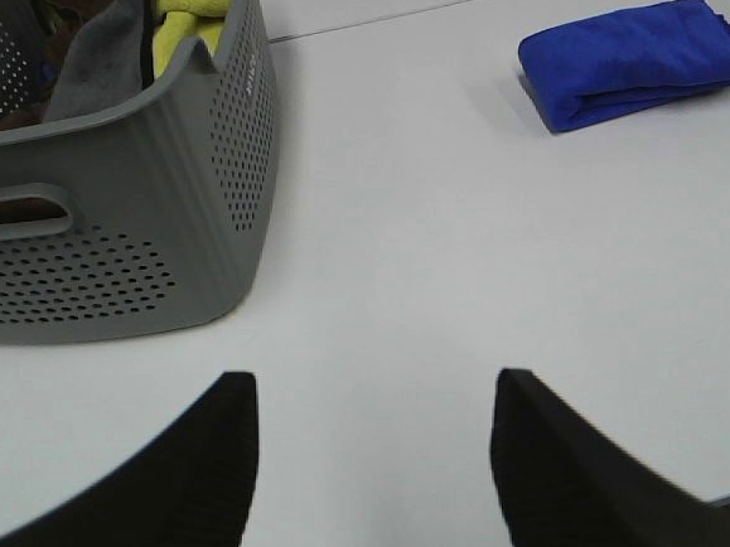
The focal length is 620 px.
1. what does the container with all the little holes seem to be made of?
plastic
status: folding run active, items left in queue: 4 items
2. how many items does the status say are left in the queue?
4 items
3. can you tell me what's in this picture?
a grey plastic basket with some cloths in it sits on a white table, with a folded blue cloth across from it and two black gripper fingers at the bottom.
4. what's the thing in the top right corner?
a folded blue cloth
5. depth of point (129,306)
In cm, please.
42.5 cm
